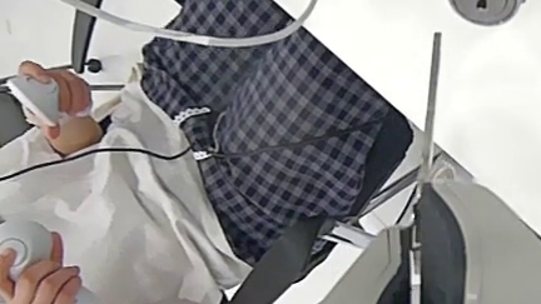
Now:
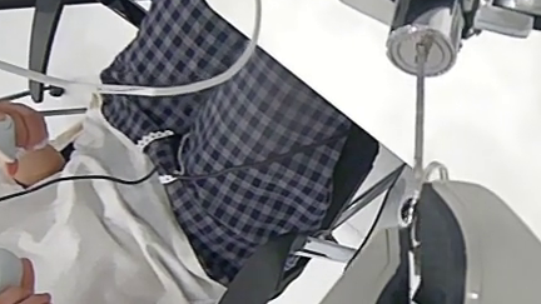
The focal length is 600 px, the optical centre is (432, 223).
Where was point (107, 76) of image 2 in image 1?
[149, 49]
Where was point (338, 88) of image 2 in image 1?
[378, 70]
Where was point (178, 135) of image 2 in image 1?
[214, 113]
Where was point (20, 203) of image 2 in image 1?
[57, 171]
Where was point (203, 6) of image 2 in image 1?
out of view
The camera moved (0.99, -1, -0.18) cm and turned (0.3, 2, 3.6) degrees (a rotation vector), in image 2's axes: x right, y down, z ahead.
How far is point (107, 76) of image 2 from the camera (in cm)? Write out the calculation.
In image 1: (149, 49)
Lens distortion: small
Corrected for the turn = (149, 49) rotated by (-0.3, -2, -3.6) degrees = (113, 68)
Parallax in y = 68 - 76 = -8 px, too small to triangulate
Depth by eye: about 86.4 cm
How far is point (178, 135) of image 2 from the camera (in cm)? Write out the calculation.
In image 1: (214, 113)
Lens distortion: small
Corrected for the turn = (214, 113) rotated by (-0.3, -2, -3.6) degrees = (184, 130)
Parallax in x = 184 - 178 = 6 px, too small to triangulate
Depth by eye: about 86.0 cm
